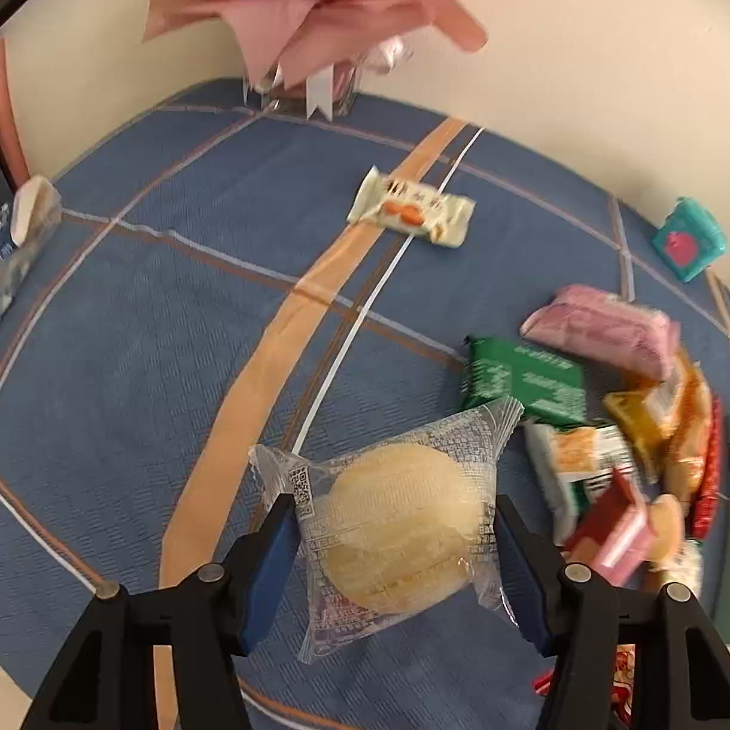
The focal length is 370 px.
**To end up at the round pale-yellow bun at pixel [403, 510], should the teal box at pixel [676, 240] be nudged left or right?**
left

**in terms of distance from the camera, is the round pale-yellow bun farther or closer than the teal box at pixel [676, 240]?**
closer

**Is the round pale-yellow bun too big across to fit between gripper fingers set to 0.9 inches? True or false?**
True.

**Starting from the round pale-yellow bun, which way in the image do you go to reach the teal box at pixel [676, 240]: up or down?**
up

